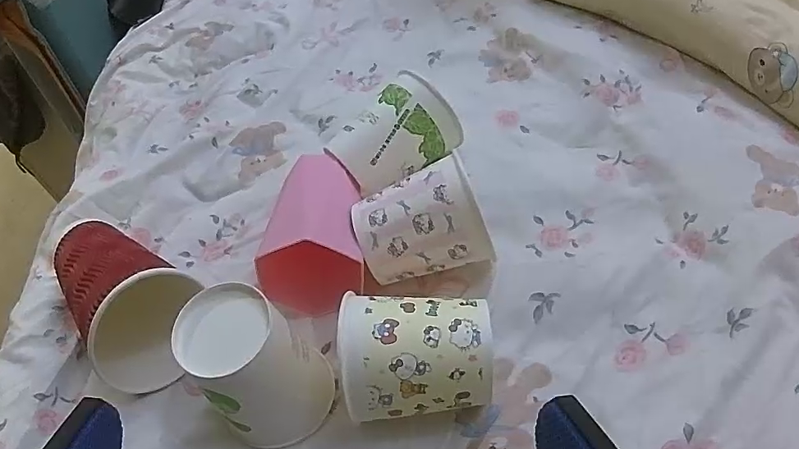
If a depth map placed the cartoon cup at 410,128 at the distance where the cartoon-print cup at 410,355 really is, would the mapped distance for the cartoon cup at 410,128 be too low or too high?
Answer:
Too low
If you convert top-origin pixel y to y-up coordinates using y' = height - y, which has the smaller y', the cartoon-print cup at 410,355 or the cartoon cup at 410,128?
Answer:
The cartoon-print cup
